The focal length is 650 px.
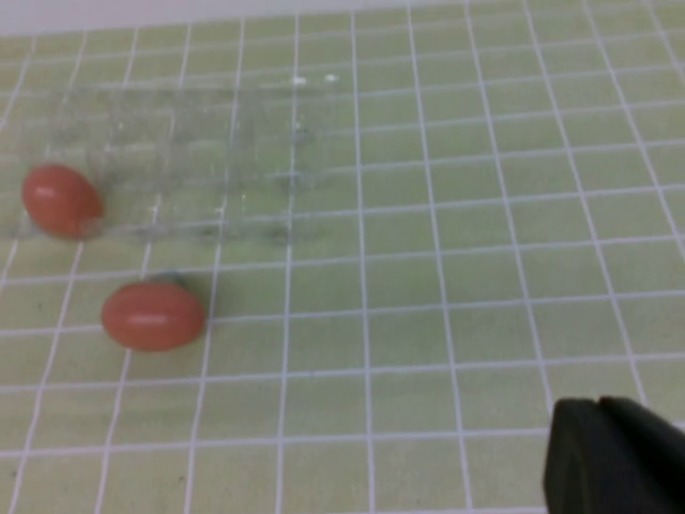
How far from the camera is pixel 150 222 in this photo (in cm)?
45.0

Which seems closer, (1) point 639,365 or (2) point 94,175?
(1) point 639,365

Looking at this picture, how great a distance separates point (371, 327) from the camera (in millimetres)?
387

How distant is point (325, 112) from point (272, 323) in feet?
0.608

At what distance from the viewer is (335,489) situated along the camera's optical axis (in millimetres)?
337

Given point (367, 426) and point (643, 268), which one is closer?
point (367, 426)

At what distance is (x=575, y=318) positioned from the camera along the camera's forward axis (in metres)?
0.376

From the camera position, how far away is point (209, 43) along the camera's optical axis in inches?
21.80

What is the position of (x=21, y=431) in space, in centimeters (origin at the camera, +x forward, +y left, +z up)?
(37.3, 18.1, -9.1)

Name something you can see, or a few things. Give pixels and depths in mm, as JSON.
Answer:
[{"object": "egg", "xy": [153, 315], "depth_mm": 361}, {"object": "tray", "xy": [215, 150], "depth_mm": 484}, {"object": "twin", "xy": [60, 199], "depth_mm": 422}]

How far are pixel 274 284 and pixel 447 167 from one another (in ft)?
0.485

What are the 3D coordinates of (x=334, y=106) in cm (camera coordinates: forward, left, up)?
(50.0, 0.5, 12.6)

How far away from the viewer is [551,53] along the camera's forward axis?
50.8 cm

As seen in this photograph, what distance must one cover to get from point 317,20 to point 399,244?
250 millimetres

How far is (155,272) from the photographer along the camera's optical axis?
0.425m

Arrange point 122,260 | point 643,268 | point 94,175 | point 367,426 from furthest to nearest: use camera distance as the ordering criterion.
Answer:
point 94,175
point 122,260
point 643,268
point 367,426

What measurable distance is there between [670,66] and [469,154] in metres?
0.172

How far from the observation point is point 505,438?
34.2 centimetres
